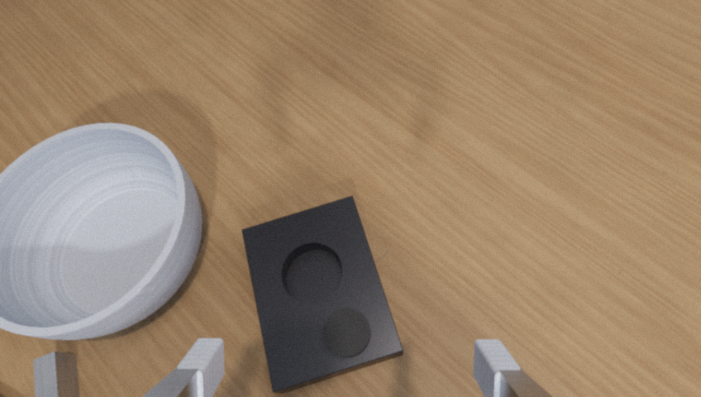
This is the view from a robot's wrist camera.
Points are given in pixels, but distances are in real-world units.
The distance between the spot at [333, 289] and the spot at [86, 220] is 20 cm.
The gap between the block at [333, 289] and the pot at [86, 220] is 3 cm.
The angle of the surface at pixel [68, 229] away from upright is 38 degrees.
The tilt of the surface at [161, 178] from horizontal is 60 degrees.
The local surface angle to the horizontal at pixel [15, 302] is 80 degrees.
